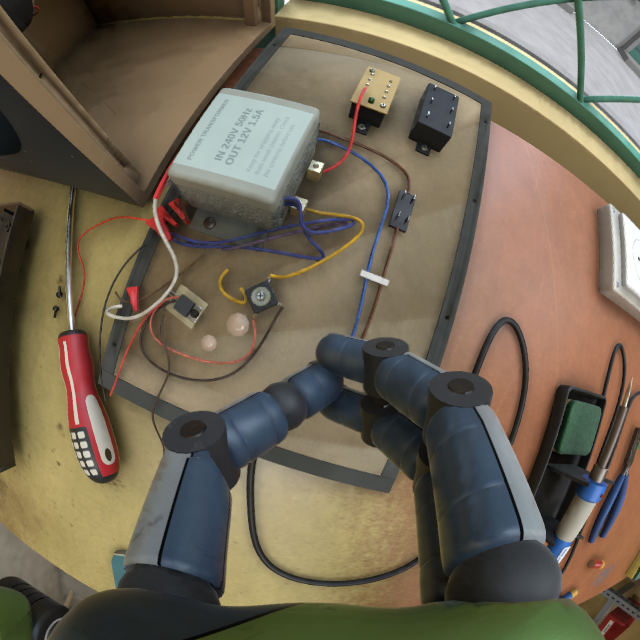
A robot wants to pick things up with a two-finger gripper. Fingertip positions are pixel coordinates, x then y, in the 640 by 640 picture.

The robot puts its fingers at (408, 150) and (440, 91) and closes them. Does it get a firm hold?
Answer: Yes

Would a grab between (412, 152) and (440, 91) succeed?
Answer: Yes

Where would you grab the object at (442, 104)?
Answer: [[401, 109], [459, 136]]

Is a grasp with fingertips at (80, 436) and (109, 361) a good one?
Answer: No

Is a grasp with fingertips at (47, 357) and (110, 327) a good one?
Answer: No

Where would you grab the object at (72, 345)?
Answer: [[64, 409], [127, 390]]

